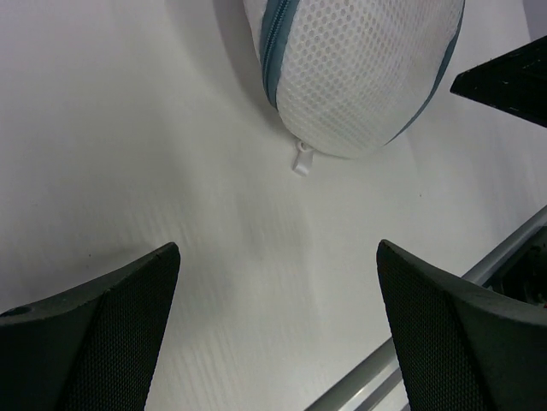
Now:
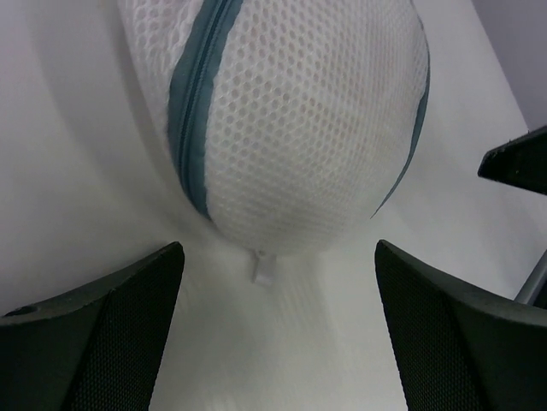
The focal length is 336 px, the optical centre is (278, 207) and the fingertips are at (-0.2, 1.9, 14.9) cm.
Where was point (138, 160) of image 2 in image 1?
[217, 46]
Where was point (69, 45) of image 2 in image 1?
out of view
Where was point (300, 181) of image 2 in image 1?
[348, 83]
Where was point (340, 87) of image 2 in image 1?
[391, 9]
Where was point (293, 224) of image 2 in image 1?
[336, 121]
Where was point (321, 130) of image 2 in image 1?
[371, 42]
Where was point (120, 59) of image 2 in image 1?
out of view
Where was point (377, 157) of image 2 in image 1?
[408, 78]
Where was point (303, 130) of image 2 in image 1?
[359, 38]
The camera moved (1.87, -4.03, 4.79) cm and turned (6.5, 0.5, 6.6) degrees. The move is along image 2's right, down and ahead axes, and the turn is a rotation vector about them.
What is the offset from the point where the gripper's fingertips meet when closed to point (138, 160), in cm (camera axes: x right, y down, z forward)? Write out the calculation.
Same point in image 1: (217, 46)
Lens distortion: small
Without the rotation = (217, 46) rotated by (-6.5, -0.5, -6.6) degrees = (202, 98)
Shift in x = 202 - 138 = 64 px
Pixels from centre = 202 - 278 = -76 px
Depth = (focal length × move right - pixels from centre × move ahead) / shift = (336 × 1.87 - (-76) × 4.79) / 64 = (628.32 - (-364.04)) / 64 = 992.36 / 64 = 15.5 cm
Right of the camera = (x - centre x) × depth / focal length = (138 - 278) × 15.5 / 336 = -6.5 cm
Down from the camera = (y - centre y) × depth / focal length = (160 - 207) × 15.5 / 336 = -2.2 cm
Offset = (right, down, depth) - fingertips = (-6.5, -2.2, 15.5) - (-0.2, 1.9, 14.9) = (-6.3, -4.1, 0.6) cm
Is that point where the fingertips would close? no
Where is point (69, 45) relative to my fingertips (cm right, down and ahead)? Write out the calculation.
Same point in image 1: out of view, so can't triangulate
Depth ≈ 15.3 cm
Right of the camera = (x - centre x) × depth / focal length = (69 - 278) × 15.3 / 336 = -9.5 cm
Down from the camera = (y - centre y) × depth / focal length = (45 - 207) × 15.3 / 336 = -7.4 cm
Offset = (right, down, depth) - fingertips = (-9.5, -7.4, 15.3) - (-0.2, 1.9, 14.9) = (-9.3, -9.3, 0.4) cm
Is that point where the fingertips would close? no
